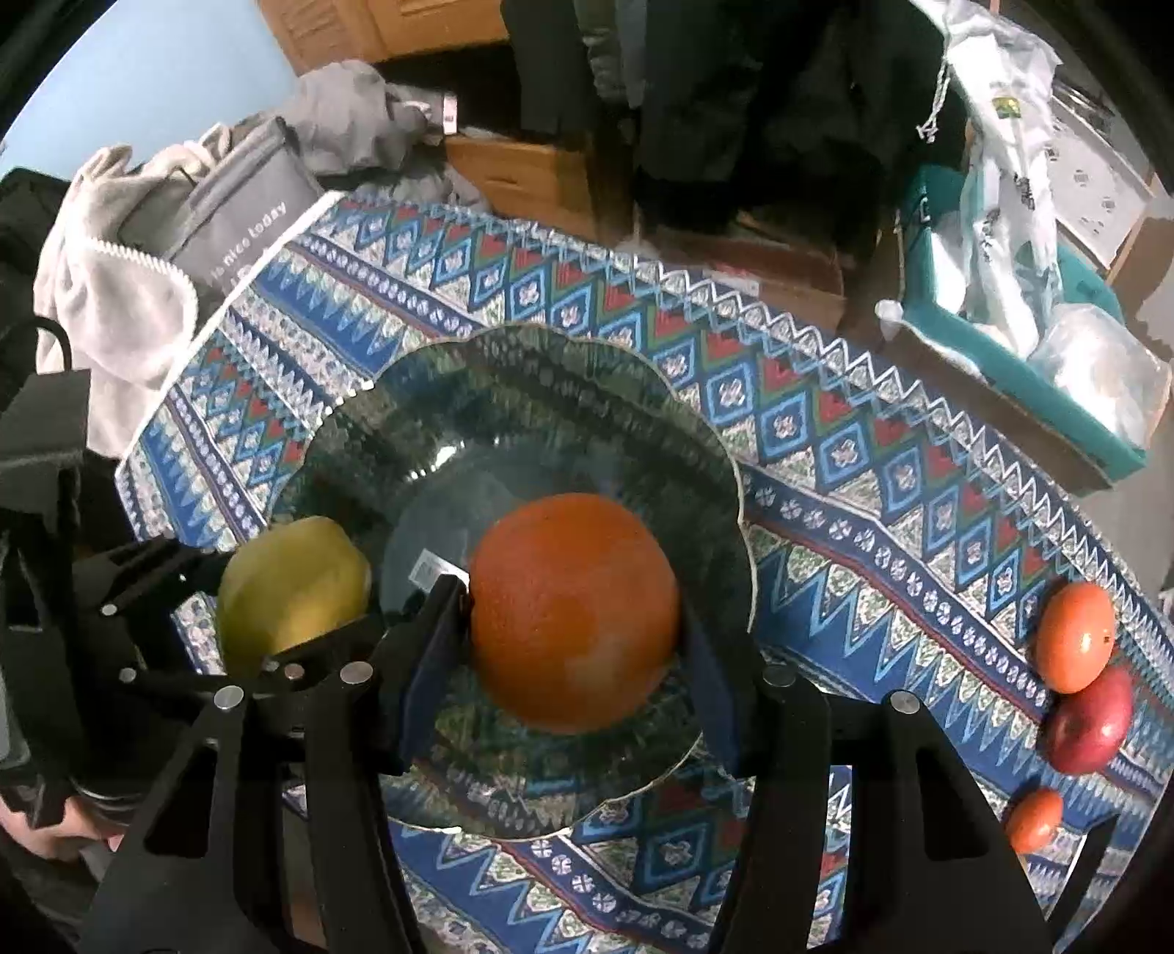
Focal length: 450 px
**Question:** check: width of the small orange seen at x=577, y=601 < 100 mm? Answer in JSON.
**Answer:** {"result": true}

